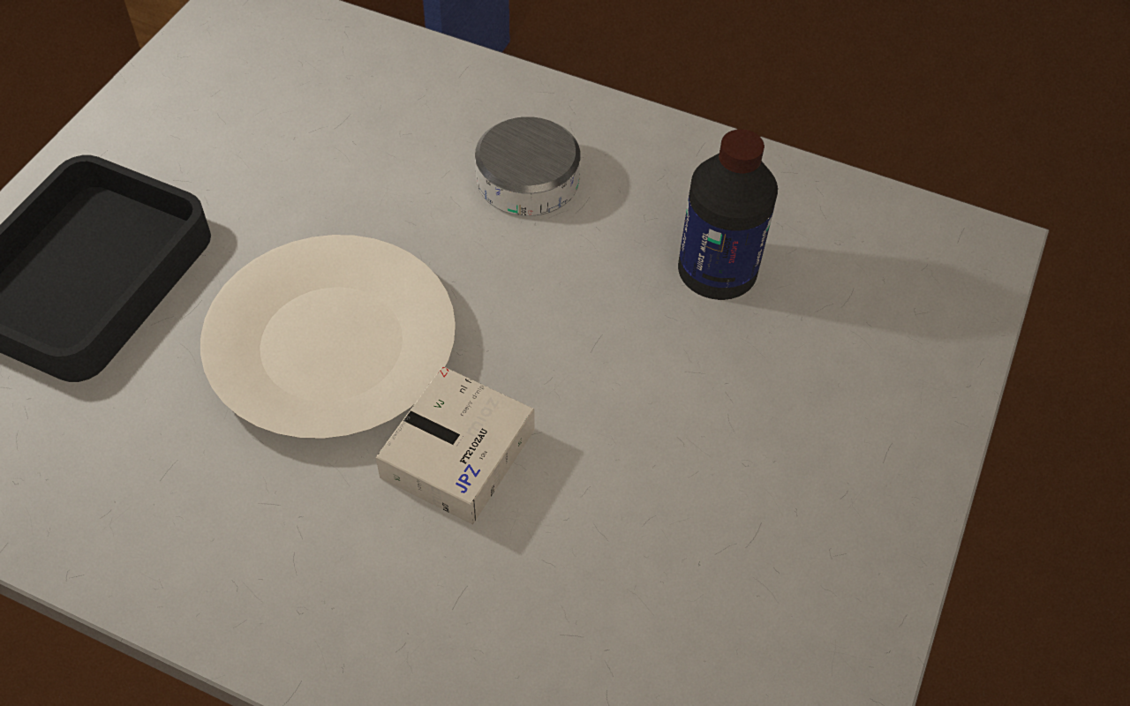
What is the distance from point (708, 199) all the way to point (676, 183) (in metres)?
0.15

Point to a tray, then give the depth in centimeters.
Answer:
(91, 263), 92.5 centimeters

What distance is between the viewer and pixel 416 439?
810 millimetres

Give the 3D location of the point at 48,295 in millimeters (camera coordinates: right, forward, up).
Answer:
(-389, 906, 44)

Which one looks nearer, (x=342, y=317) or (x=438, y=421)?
(x=438, y=421)

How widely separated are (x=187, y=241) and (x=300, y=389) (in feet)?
0.51

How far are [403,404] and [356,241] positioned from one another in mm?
156

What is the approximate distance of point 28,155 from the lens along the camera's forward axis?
2274mm

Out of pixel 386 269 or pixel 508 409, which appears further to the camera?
pixel 386 269

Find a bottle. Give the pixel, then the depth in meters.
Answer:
(727, 219), 0.849 meters

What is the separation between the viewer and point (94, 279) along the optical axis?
0.92m

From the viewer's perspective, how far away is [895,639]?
76.7 centimetres

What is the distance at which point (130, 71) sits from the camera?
105.5cm

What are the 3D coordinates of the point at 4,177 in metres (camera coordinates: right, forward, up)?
(-1.045, 2.240, 0.327)

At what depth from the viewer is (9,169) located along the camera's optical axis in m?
2.25

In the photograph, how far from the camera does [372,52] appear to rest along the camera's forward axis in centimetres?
107.7

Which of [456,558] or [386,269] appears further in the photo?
[386,269]

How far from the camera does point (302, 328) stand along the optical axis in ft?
2.93

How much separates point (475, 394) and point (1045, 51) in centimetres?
210.4
